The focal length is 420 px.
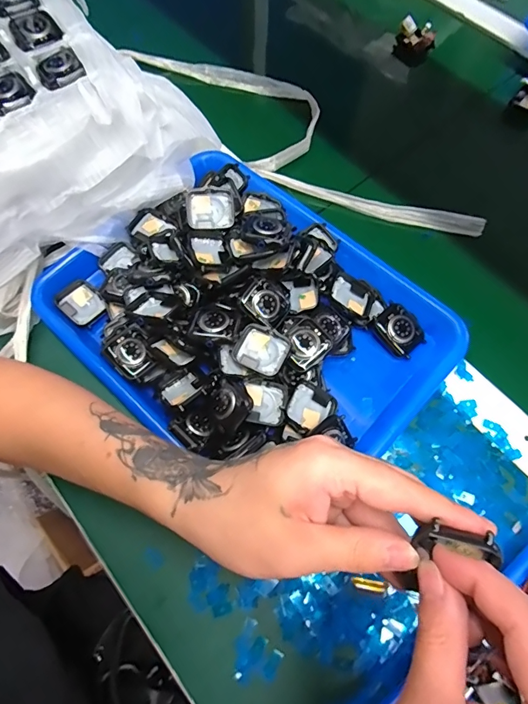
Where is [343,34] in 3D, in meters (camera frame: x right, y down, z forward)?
(0.140, -0.559, 0.741)

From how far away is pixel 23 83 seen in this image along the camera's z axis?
0.33 meters

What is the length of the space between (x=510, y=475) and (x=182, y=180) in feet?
1.31

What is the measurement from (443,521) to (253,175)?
0.36 meters

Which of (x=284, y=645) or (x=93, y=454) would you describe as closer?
(x=93, y=454)

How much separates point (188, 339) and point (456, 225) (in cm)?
29.8

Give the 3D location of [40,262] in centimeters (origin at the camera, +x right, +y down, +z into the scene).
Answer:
(-21.3, -8.6, 40.1)

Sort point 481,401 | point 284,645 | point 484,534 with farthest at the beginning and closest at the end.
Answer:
point 481,401 > point 284,645 > point 484,534

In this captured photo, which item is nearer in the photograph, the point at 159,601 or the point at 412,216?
the point at 159,601

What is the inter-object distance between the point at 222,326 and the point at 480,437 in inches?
9.33

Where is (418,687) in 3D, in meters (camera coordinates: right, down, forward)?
(0.061, 0.132, 0.165)

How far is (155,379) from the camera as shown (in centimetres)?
36.2

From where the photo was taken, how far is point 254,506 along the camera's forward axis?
197mm

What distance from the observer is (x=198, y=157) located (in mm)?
439

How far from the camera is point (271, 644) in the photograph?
1.007 ft

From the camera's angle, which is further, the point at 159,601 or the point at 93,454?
the point at 159,601

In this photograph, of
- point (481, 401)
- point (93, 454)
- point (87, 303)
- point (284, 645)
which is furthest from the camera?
point (87, 303)

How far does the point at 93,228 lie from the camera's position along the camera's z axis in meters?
0.41

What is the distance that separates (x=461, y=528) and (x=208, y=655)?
0.23m

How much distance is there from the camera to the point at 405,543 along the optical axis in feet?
0.64

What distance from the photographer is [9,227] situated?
1.166 feet

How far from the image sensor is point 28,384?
0.932ft

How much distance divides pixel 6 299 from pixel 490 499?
449 mm
